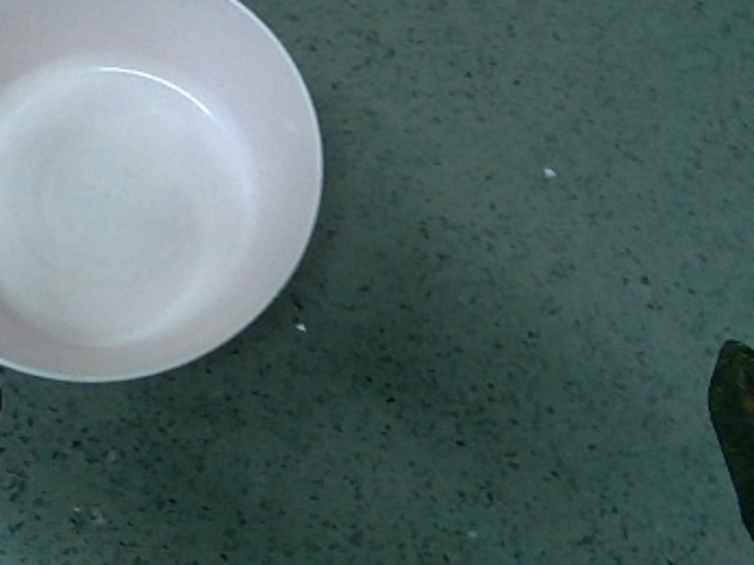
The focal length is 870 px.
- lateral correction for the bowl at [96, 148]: left
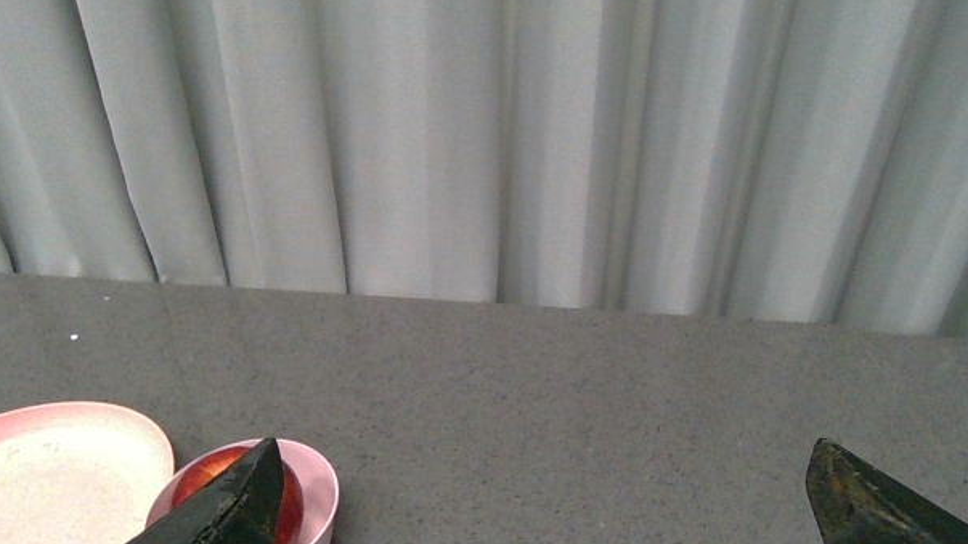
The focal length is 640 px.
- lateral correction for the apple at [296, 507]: left
